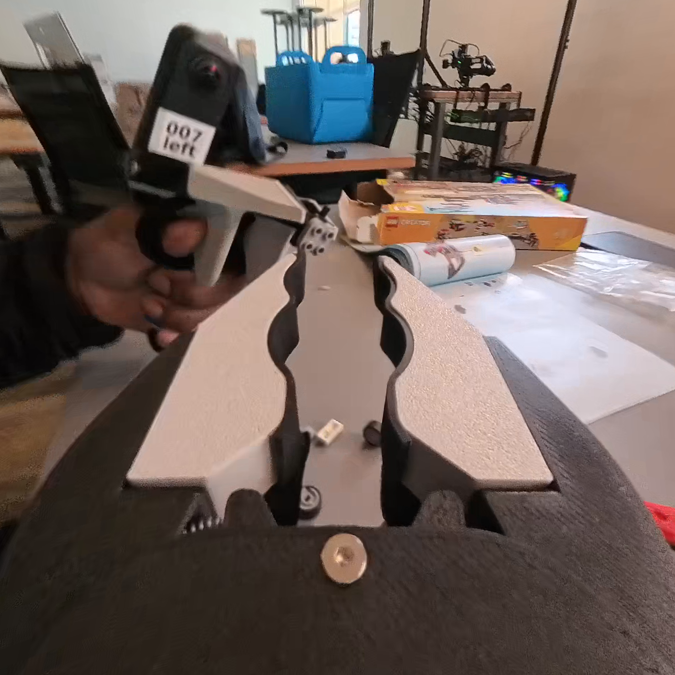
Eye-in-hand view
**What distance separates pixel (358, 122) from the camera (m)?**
Approximately 1.383 m

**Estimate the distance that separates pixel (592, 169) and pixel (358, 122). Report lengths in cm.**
Approximately 212.7 cm

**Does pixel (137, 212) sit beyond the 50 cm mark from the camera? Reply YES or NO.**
NO

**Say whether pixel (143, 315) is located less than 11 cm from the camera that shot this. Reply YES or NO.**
NO

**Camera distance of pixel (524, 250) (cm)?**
Approximately 48.6 cm

